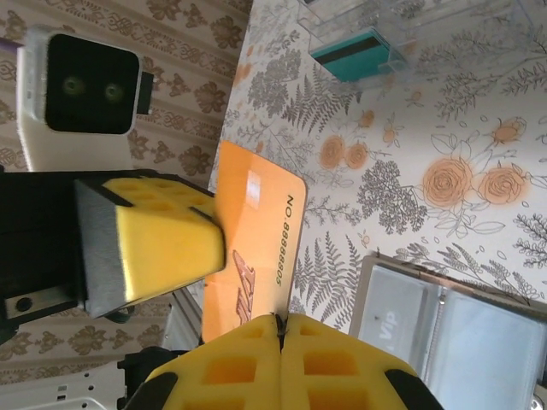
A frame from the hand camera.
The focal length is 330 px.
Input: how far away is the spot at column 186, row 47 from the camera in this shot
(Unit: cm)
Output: It's 67.9 cm away.
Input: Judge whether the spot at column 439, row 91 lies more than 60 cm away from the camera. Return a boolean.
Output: False
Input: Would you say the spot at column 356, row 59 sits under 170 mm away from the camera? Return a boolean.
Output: False
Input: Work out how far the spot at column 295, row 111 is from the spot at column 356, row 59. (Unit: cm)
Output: That's roughly 14.6 cm.
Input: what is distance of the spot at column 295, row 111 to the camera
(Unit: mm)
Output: 465 mm.
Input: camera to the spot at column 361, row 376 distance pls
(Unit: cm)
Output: 6.1 cm, roughly.
